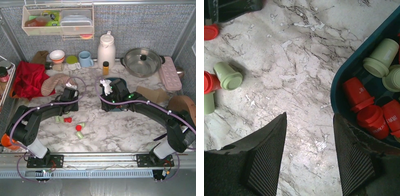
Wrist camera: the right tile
distance from the surface at [369, 7] to the dark teal storage basket at [337, 95] is roughly 0.135 m
When the surface at [208, 171] and the surface at [382, 61] are compared by camera distance, the farther is the surface at [382, 61].
From the lens, the dark teal storage basket at [337, 95] is about 0.193 m away.
The range from the camera to the surface at [309, 89] is 0.254 m.
The depth gap between the surface at [256, 143] and the farther surface at [321, 56] is 0.162 m.
The camera depth at the surface at [316, 43] is 0.243 m.
The z-distance from the camera to the surface at [369, 7] is 0.218 m.
The distance from the surface at [382, 61] to the surface at [309, 89] is 0.112 m.
